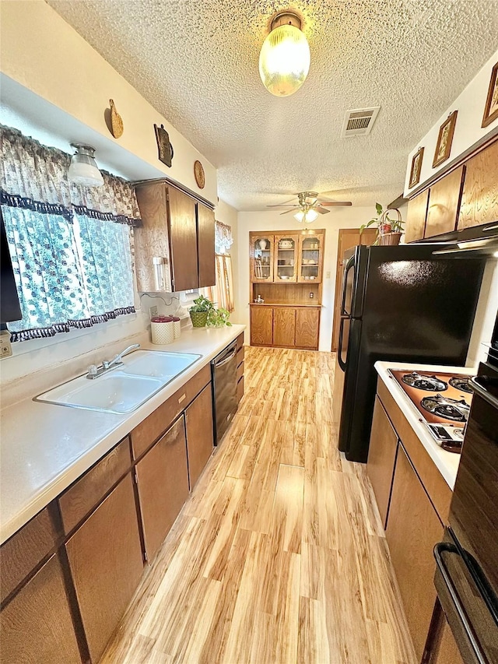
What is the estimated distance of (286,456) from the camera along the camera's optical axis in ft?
7.10

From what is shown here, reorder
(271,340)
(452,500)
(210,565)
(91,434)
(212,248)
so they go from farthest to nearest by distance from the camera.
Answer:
(271,340) > (212,248) > (210,565) > (91,434) > (452,500)

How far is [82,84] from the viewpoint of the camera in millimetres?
1129

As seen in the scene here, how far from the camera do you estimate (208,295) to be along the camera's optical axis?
354 centimetres

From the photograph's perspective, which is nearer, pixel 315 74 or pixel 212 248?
pixel 315 74

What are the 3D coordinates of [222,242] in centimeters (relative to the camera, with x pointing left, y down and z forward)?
(38, -129, 379)

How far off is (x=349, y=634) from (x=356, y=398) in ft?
3.99

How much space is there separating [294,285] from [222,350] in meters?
3.28

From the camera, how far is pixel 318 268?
4.67 metres

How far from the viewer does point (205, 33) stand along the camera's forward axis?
1.10 metres

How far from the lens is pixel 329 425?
2.60m

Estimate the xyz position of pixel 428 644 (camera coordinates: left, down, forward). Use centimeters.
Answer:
(-60, 105, 88)

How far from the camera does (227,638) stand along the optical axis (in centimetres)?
109

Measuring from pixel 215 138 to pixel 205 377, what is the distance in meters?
1.79

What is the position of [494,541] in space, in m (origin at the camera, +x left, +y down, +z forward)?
(-0.53, 0.45, 0.56)

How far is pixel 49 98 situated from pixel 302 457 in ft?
8.33

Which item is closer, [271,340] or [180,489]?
[180,489]

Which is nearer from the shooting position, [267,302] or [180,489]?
[180,489]

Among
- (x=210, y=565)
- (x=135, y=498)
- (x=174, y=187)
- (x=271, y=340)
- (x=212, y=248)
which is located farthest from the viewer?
(x=271, y=340)

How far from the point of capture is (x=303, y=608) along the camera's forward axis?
1187 mm

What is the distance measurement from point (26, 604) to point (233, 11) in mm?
2072

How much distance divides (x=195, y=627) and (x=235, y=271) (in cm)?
442

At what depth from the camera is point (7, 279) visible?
1072mm
